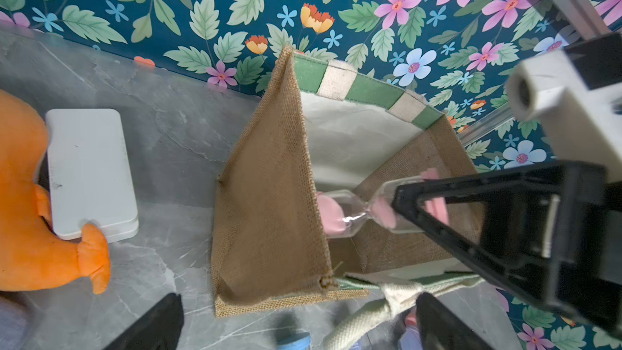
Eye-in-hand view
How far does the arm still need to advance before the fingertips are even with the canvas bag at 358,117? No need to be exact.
approx. 24 cm
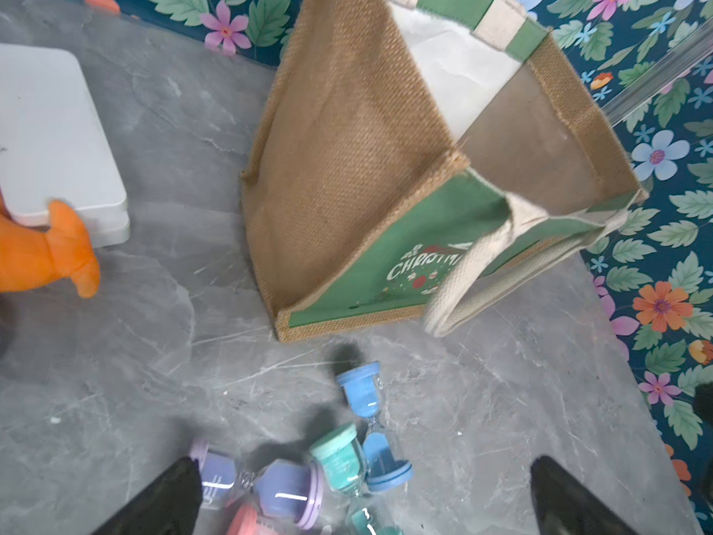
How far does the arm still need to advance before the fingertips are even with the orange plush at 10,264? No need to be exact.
approx. 13 cm
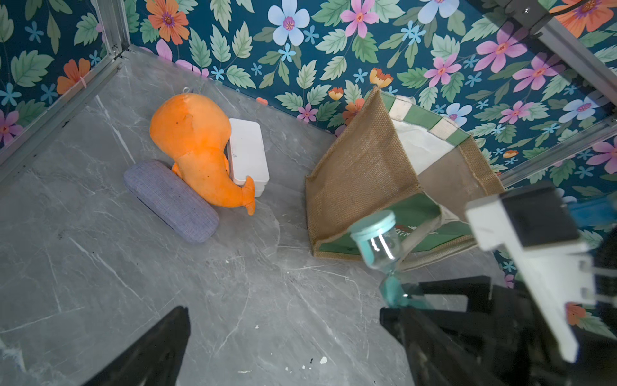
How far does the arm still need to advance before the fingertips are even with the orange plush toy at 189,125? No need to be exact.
approx. 29 cm
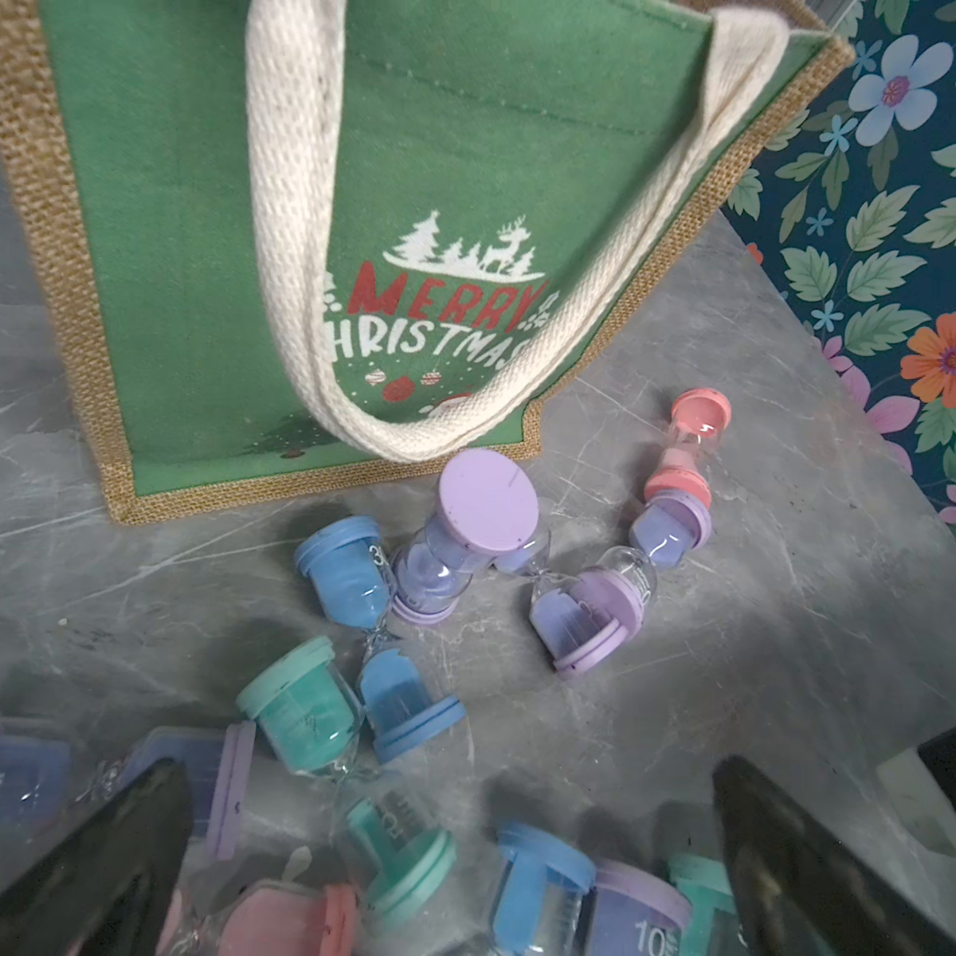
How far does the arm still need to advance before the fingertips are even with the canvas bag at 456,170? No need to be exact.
approx. 11 cm
